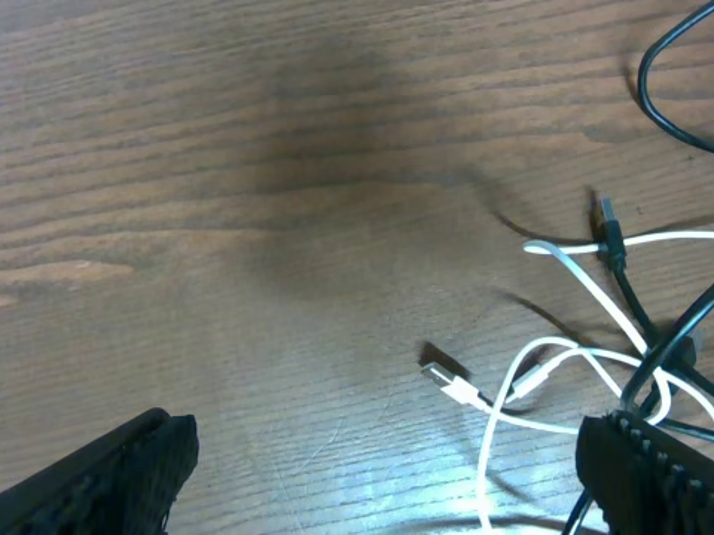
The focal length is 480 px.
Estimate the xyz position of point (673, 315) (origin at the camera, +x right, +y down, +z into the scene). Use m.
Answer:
(0.158, 0.024, 0.229)

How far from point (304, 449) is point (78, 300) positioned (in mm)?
137

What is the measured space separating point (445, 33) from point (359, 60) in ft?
0.157

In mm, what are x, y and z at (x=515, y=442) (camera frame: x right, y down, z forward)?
(77, 85, 230)

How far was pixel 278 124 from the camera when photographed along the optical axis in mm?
254

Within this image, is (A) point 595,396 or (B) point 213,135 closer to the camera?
(A) point 595,396

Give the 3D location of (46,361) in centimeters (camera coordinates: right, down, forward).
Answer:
(-15.5, 4.7, 25.1)

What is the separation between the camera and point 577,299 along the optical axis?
234 millimetres

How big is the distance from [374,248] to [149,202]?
118 mm

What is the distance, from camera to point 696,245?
0.232 m

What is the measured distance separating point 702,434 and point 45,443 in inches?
12.64

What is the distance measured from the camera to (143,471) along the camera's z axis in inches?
3.27

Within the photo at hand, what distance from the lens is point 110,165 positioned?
0.847ft

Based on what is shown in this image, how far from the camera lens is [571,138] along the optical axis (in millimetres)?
242

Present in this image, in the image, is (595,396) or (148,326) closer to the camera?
(595,396)

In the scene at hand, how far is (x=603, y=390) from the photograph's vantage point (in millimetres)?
229

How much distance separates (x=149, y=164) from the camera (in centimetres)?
25.7

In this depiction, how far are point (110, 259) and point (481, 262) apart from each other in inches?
7.39

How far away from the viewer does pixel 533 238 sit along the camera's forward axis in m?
0.238

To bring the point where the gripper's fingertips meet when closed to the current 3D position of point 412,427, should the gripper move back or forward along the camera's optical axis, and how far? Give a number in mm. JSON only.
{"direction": "forward", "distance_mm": 139}

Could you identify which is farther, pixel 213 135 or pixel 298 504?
pixel 213 135

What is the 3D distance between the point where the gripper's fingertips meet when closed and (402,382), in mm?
144

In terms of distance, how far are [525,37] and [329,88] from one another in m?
0.107

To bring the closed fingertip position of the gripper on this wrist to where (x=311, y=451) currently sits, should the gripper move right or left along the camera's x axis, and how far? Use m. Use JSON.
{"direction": "left", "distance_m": 0.027}

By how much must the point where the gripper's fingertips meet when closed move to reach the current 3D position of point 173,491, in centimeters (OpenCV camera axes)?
(-4.1, 0.9, 0.0)
